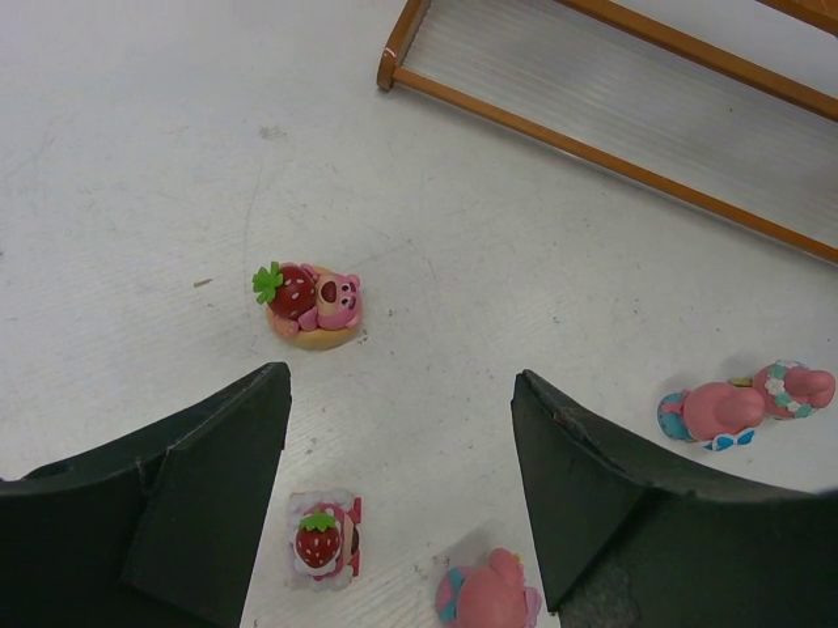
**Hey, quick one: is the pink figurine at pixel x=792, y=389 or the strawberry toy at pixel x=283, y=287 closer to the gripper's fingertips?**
the strawberry toy

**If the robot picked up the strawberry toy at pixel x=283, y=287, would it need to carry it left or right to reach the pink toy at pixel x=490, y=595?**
right

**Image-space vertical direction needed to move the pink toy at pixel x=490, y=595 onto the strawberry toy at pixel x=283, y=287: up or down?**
up

